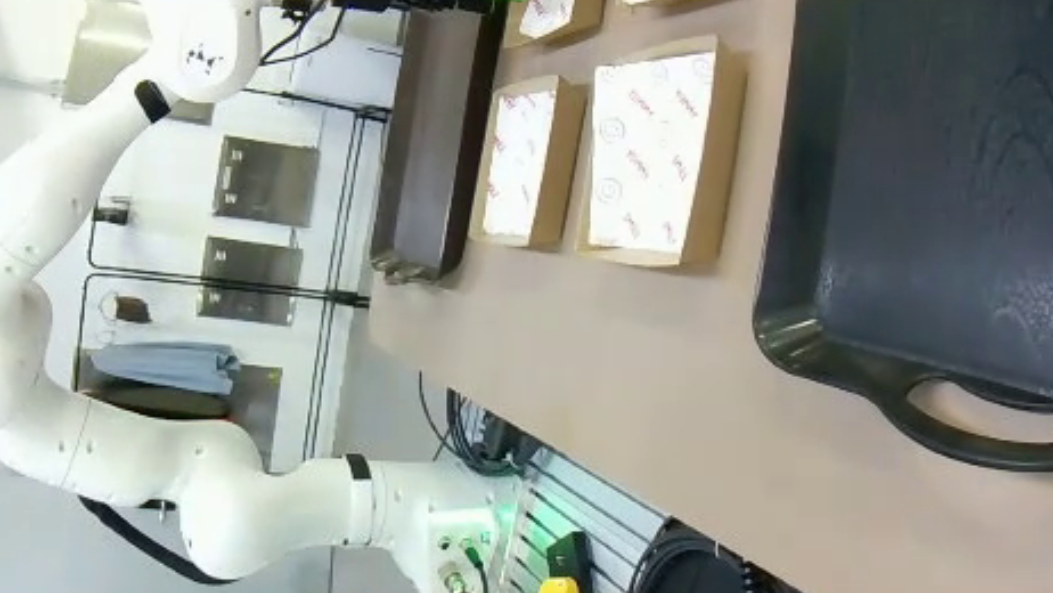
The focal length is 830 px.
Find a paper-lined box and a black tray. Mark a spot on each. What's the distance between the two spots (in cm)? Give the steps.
Paper-lined box: at (529, 151), depth ≈ 68.1 cm
Black tray: at (985, 204), depth ≈ 29.9 cm
Offset across the image ≈ 22.1 cm
Depth offset = 68.1 − 29.9 = 38.2 cm
Total distance = √(offset across the image² + depth offset²) = √(22.1² + 38.2²) = 44.1 cm
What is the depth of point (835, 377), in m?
0.349
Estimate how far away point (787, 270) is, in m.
0.394
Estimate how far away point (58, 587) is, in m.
4.027
